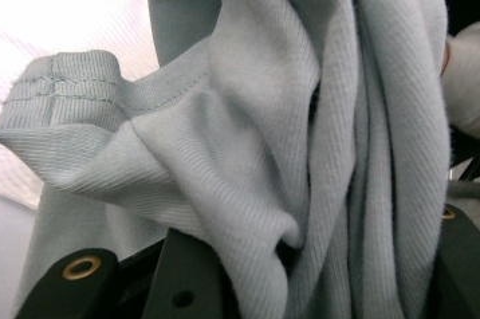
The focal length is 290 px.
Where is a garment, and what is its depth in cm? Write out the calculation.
Location: (195, 150)
Endpoints: (24, 160), (448, 160)
Size in the image = 448 - 24 = 424 px
Actual size: about 10.3 cm
Distance = focal length * actual size / size in the image = 290 * 10.3 / 424 = 7.0 cm
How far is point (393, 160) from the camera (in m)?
0.06
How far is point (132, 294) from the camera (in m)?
0.07
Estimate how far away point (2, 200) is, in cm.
22.8
